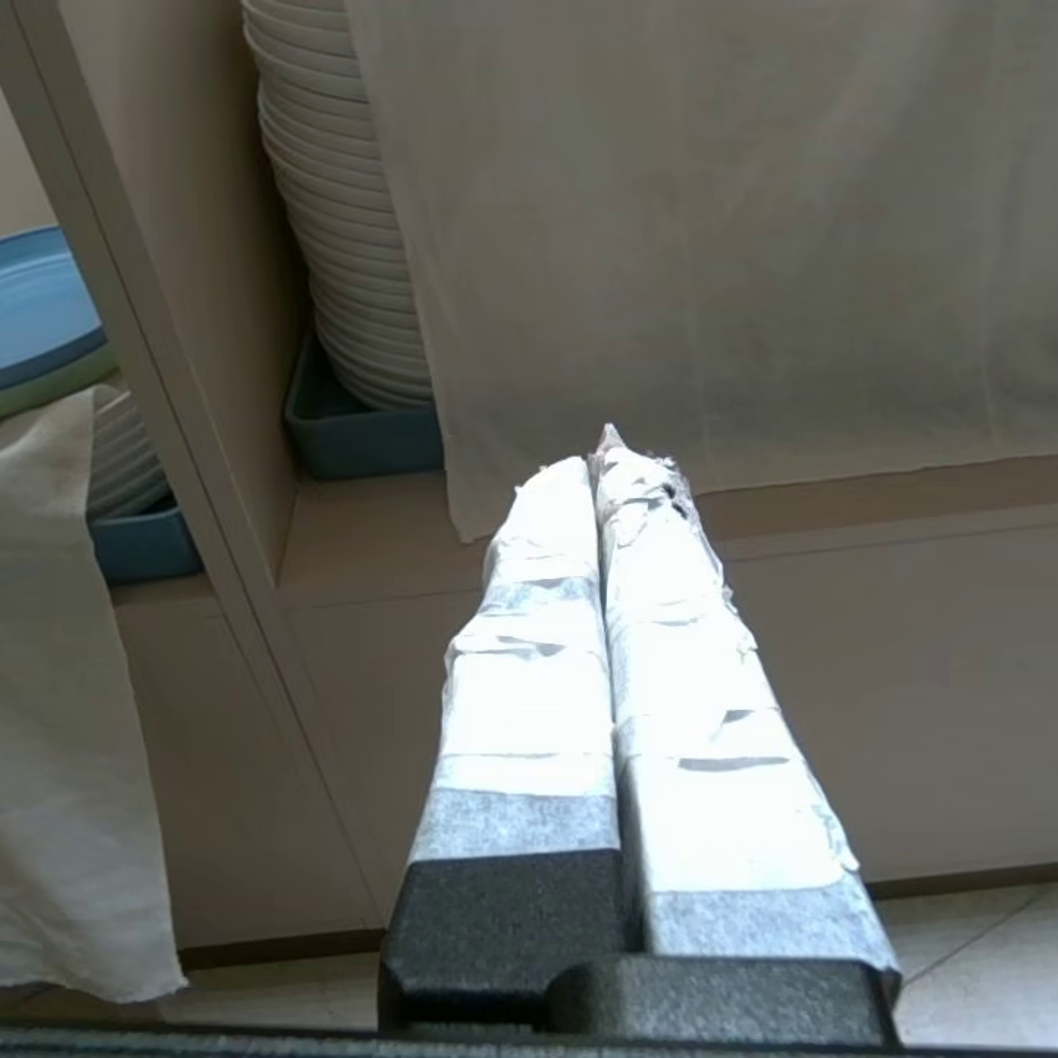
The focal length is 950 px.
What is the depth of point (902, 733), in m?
0.564
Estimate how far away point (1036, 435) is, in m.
0.488
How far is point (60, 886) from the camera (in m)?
0.530
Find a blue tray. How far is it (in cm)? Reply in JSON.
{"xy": [359, 443], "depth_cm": 52.3}
